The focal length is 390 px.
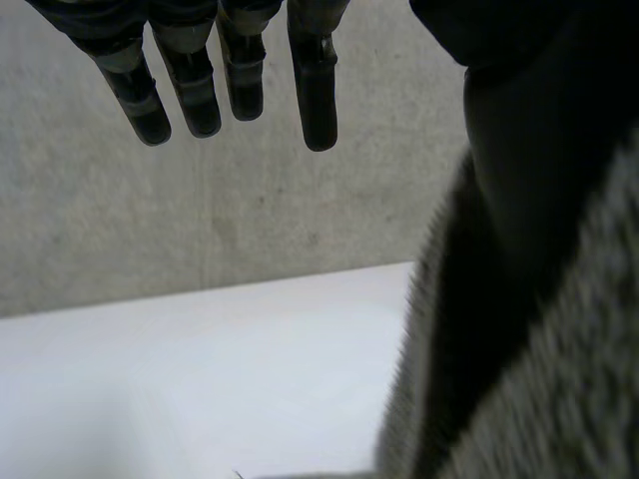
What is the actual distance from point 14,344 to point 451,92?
934 mm

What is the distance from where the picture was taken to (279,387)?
0.383 metres

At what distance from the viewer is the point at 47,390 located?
365 mm

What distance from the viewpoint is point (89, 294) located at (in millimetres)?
570

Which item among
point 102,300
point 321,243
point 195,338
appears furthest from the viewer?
point 321,243

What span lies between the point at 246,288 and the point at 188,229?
0.469 ft

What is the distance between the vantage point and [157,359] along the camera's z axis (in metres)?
0.428

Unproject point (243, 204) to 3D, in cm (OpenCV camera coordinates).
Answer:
(-13.4, -6.7, 67.9)

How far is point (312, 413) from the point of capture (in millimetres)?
347

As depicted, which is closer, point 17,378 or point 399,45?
point 17,378

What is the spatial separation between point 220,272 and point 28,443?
39.7 cm

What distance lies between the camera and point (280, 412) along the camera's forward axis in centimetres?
34.7

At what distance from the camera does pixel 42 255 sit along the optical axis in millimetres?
529

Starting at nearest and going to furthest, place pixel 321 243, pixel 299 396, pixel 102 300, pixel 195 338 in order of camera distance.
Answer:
pixel 299 396
pixel 195 338
pixel 102 300
pixel 321 243

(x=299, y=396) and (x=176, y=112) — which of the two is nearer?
(x=299, y=396)

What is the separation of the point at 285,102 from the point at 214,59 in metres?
0.136

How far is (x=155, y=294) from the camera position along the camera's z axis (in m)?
0.622

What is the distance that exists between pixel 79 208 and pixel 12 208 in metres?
0.074

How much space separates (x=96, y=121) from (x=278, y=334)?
1.261 ft

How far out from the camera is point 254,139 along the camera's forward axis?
2.189 feet

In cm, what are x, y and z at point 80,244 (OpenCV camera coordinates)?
(-34.1, 0.3, 55.2)

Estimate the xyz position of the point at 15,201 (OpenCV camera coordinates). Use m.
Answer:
(-0.394, -0.054, 0.502)

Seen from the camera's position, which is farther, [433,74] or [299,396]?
[433,74]
